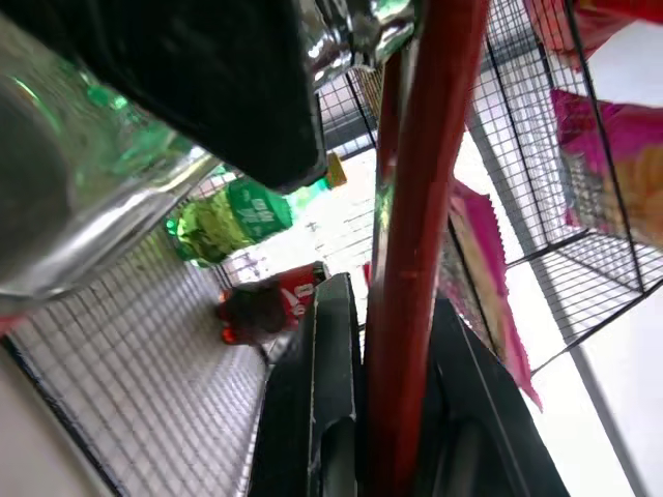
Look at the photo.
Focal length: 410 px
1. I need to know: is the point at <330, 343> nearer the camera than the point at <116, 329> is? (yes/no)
Yes.
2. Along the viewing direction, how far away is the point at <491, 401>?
0.061 m.
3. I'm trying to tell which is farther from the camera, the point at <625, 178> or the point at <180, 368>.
The point at <625, 178>.
